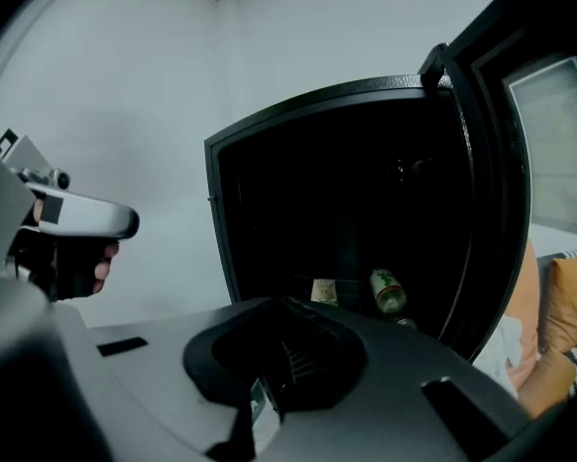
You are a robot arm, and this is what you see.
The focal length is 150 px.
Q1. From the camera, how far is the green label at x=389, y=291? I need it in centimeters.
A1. Its depth is about 25.6 cm.

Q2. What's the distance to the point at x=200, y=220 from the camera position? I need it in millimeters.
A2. Approximately 565 mm.

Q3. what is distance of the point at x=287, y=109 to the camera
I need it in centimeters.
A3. Around 15.6 cm.

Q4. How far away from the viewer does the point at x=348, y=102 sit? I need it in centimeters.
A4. About 12.7 cm.

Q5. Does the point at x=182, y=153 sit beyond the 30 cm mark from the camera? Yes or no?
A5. yes

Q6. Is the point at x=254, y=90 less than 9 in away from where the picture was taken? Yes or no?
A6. no

